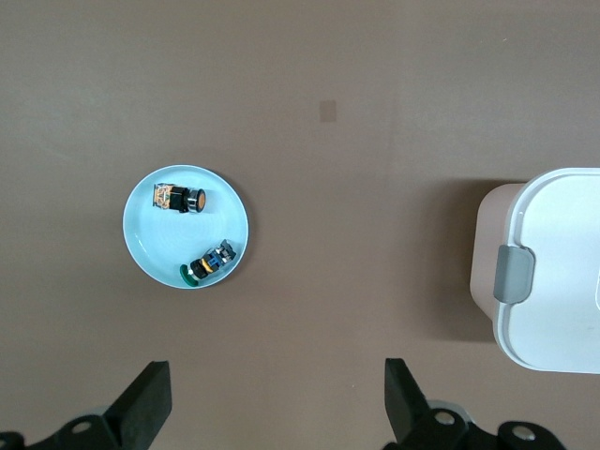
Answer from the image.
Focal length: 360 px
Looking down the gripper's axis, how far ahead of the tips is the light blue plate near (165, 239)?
~38.9 cm

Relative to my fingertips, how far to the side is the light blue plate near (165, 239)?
19.9 cm to the left

